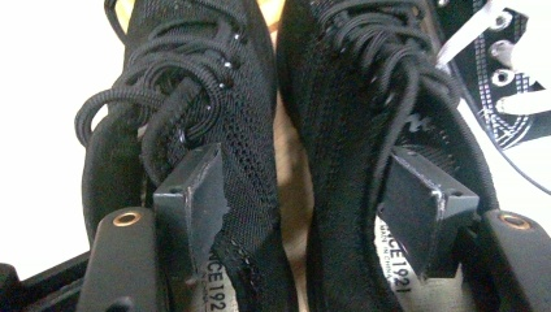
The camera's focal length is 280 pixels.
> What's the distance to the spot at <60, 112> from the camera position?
21 centimeters.
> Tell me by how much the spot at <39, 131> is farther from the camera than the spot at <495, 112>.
4 centimeters.
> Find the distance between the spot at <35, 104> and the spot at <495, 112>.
32 centimeters.
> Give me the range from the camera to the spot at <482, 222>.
7 centimeters.
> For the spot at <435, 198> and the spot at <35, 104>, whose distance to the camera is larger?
The spot at <35, 104>.
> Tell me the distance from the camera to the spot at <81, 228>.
19 centimeters.
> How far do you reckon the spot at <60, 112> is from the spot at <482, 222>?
26 centimeters.
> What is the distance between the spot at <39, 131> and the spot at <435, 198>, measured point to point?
26 centimeters.
